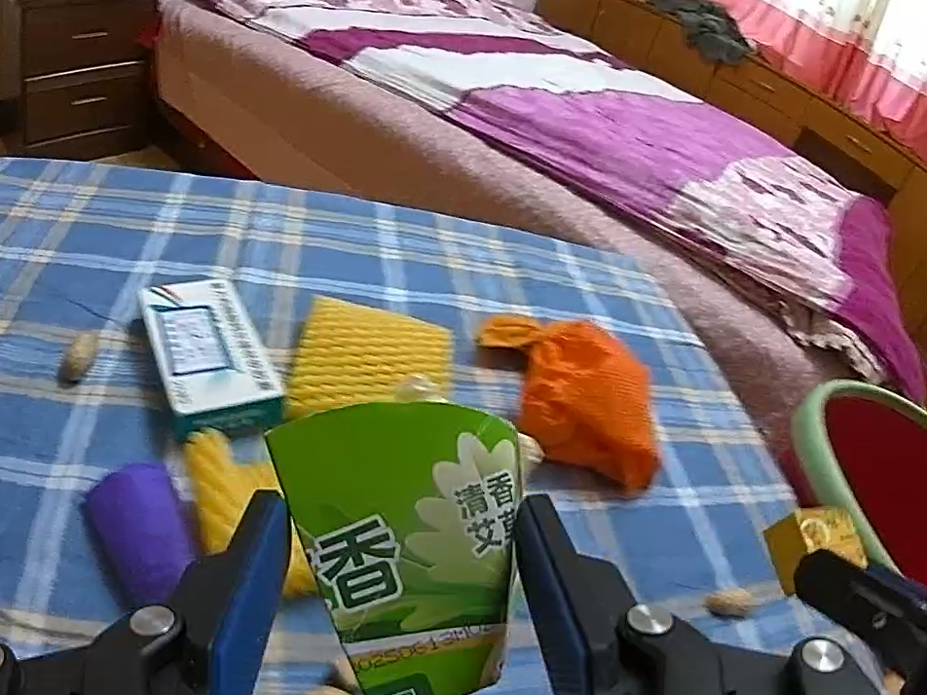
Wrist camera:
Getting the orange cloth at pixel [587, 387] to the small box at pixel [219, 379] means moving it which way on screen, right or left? left
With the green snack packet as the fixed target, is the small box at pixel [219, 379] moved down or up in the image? down
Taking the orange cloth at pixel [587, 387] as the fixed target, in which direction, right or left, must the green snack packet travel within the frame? right
